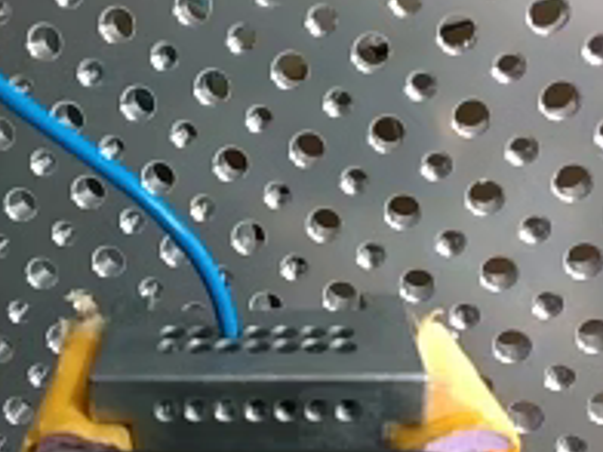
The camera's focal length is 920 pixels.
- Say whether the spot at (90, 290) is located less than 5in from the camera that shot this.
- No.
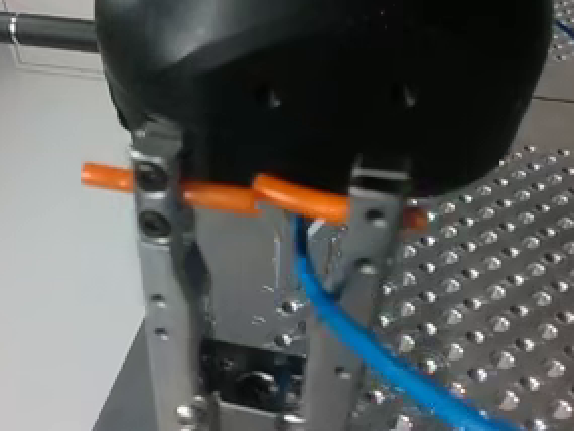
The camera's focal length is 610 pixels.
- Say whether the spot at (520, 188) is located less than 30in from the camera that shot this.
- Yes.
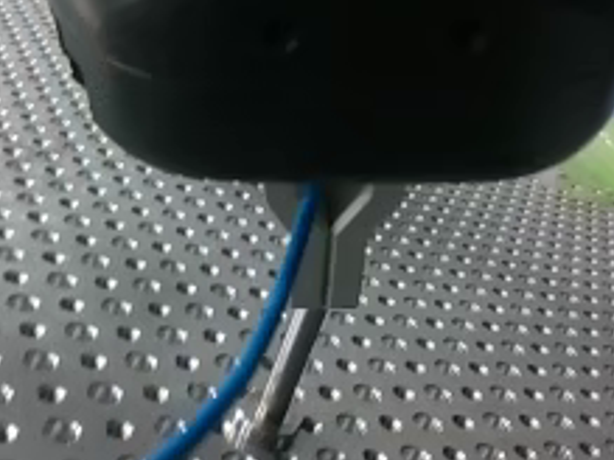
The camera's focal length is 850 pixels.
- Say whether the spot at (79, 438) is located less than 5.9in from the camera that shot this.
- No.
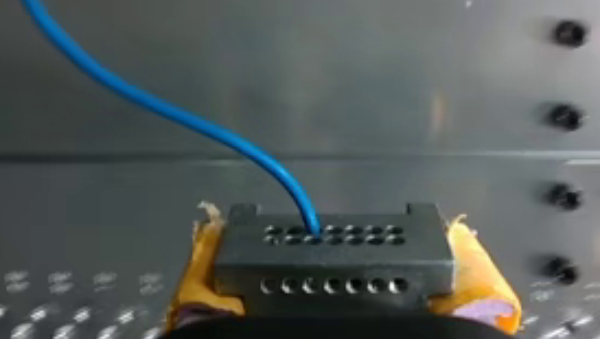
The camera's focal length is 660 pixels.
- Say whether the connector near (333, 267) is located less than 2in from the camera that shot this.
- No.
